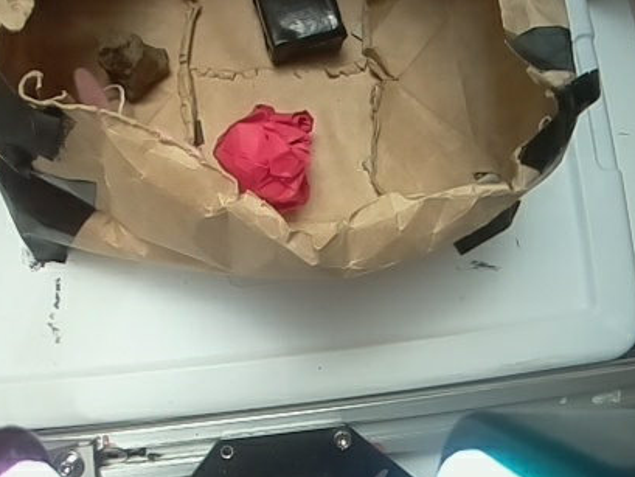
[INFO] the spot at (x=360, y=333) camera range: 0.280 meters
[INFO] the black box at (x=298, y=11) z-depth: 0.281 meters
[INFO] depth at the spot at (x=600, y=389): 0.294 meters
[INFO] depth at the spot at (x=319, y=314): 0.279 meters
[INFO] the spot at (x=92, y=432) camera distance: 0.253 meters
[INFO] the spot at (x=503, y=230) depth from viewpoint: 0.298 meters
